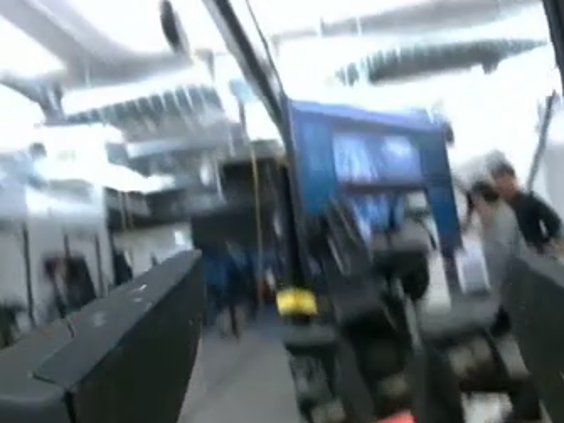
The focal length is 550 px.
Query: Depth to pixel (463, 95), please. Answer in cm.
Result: 459.9 cm or so.
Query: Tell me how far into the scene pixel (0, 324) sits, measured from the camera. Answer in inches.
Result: About 177.8 in from the camera.
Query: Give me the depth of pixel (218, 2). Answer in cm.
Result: Its depth is about 285.3 cm.
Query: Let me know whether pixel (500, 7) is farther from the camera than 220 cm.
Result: Yes
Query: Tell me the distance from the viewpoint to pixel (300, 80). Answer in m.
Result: Depth: 4.617 m.
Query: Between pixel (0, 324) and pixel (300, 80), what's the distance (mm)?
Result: ~3174 mm
